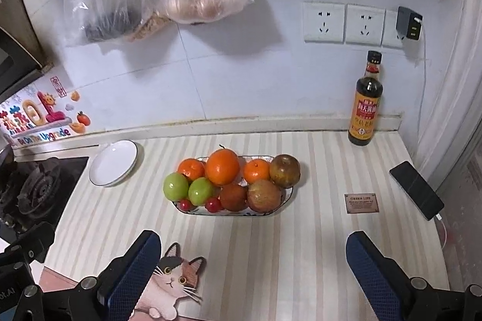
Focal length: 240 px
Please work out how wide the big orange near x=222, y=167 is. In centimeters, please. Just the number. 7.6
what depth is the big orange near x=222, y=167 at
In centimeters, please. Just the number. 48.6
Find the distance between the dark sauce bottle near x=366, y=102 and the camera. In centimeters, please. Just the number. 47.0
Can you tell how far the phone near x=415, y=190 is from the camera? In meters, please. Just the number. 0.452
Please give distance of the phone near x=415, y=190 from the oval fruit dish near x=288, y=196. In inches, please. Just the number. 12.0
